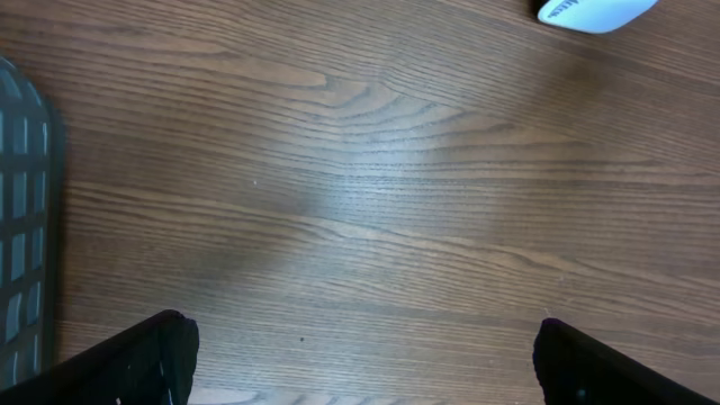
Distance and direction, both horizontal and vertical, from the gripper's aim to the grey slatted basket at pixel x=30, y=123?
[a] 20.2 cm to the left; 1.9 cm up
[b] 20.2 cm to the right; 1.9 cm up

a

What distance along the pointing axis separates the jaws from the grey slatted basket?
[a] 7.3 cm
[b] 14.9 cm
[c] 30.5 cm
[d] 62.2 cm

b

